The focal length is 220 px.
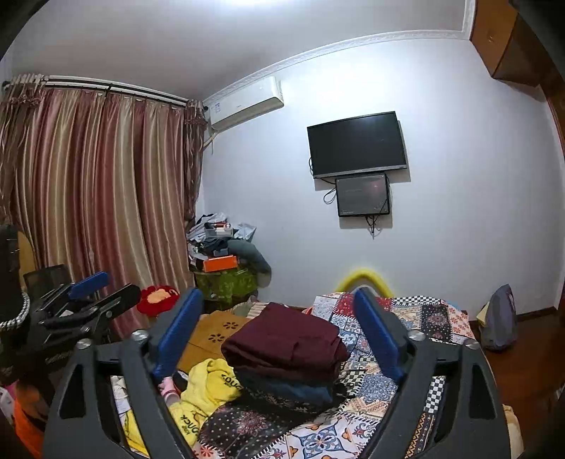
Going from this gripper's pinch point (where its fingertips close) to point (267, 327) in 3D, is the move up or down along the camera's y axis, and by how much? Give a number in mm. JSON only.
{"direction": "down", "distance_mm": 196}

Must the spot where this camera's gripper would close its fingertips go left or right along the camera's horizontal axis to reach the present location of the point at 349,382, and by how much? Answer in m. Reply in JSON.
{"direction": "right", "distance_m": 0.210}

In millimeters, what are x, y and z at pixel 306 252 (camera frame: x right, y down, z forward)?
(235, 155, 1791)

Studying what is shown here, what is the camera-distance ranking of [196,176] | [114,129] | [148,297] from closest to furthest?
[148,297], [114,129], [196,176]

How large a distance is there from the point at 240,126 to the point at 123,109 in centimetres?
118.0

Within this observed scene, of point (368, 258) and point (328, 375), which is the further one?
point (368, 258)

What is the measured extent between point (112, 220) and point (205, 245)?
2.746ft

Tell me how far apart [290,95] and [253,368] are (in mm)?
1936

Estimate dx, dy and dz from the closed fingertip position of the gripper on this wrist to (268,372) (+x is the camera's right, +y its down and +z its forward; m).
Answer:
(-0.020, 0.250, 0.253)

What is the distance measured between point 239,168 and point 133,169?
0.999 meters

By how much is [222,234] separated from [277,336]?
4.834 feet

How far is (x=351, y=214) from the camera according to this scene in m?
1.489

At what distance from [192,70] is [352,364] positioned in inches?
91.53

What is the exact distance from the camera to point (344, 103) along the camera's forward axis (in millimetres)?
1422

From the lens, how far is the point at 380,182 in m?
1.350

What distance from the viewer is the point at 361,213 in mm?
1455

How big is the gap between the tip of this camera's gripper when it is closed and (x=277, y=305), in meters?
0.516

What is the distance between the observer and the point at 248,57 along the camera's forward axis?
1.426 metres

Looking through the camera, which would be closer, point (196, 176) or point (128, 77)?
point (128, 77)

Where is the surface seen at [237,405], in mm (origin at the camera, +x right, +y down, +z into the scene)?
(-109, 460, 442)

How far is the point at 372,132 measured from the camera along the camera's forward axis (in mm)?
1315

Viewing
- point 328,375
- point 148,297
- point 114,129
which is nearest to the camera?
point 328,375

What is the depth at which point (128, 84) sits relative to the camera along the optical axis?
1.306m

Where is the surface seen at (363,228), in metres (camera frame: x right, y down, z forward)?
(0.631, -0.039, 1.528)

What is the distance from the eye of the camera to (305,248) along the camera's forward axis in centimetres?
178.6

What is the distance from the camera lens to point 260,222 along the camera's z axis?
1971 millimetres

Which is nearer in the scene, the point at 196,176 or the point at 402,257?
the point at 402,257
